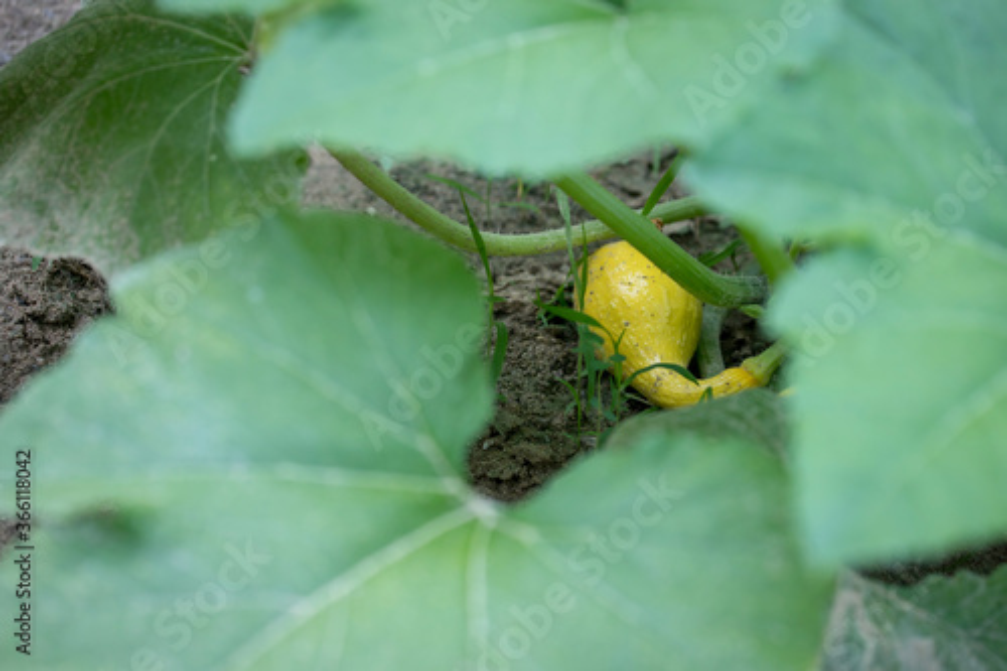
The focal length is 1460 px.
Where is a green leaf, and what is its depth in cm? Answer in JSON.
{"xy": [715, 422], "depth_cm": 75.0}
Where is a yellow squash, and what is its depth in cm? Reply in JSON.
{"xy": [651, 327], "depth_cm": 99.6}
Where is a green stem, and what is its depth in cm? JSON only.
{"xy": [494, 242], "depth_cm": 98.8}
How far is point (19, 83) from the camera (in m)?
0.90
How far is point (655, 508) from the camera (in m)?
0.65
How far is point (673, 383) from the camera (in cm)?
97.9
